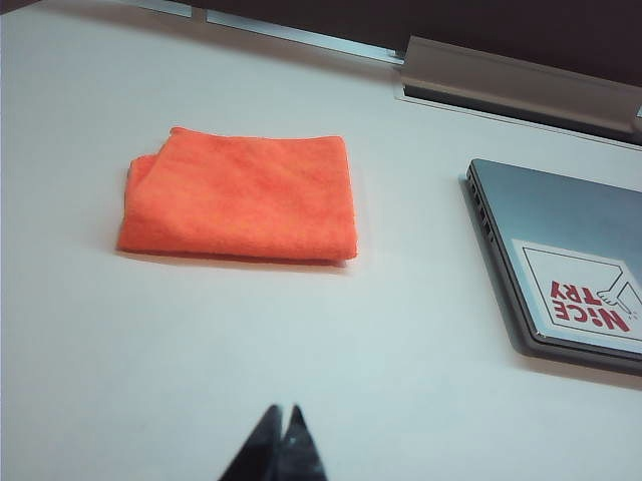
Along the camera's viewing axis, the point at (119,388) is 21.9 centimetres out.
Along the camera's viewing axis, the point at (280,60) is 64.4 centimetres out.
Along the camera's viewing axis, the point at (440,61) is 67.9 centimetres out.
